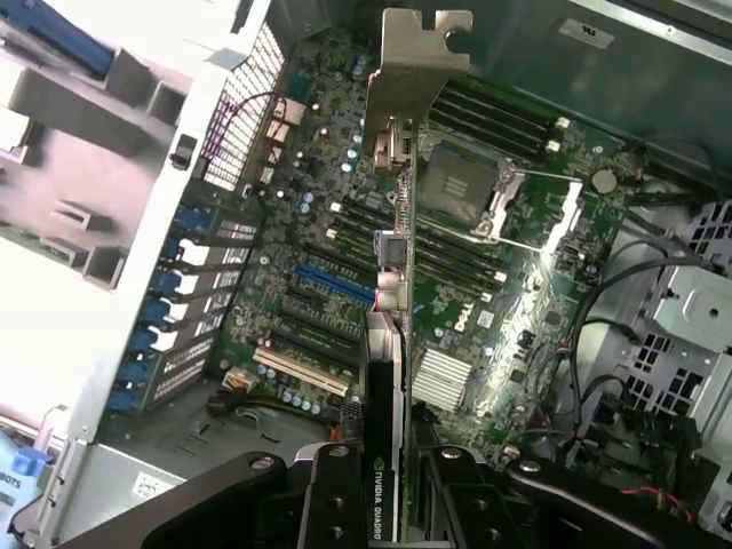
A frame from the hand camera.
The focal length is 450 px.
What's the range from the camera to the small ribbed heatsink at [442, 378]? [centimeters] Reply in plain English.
That's 38.9 cm.

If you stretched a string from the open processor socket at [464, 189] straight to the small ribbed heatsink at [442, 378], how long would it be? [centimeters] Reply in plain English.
They're about 16.3 cm apart.

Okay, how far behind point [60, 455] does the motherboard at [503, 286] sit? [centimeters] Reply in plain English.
It's 12.8 cm deeper.

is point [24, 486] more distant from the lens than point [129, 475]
yes

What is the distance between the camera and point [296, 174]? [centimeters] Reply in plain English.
Depth: 38.8 cm.

